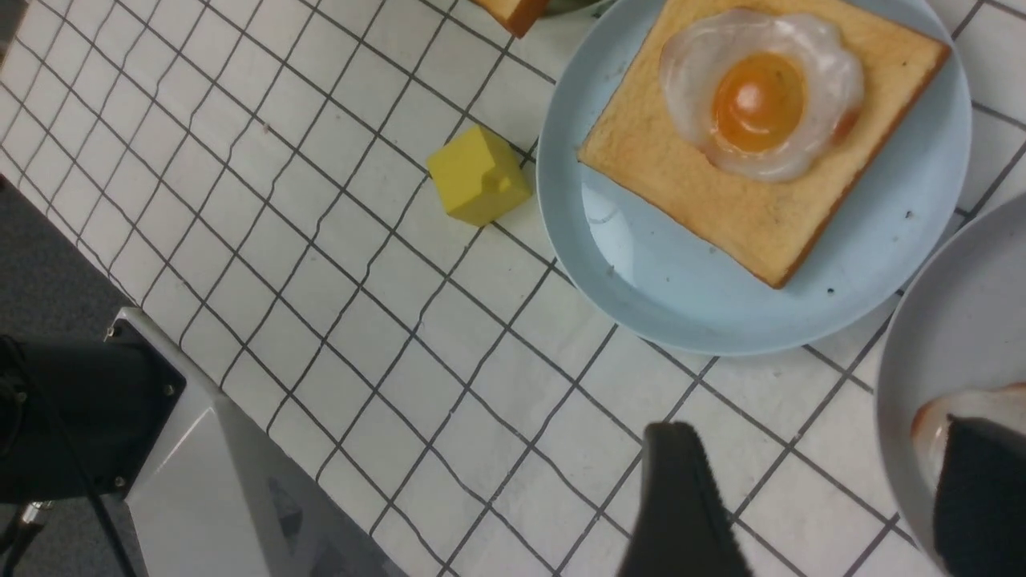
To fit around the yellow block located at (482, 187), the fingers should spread 4.8 centimetres.
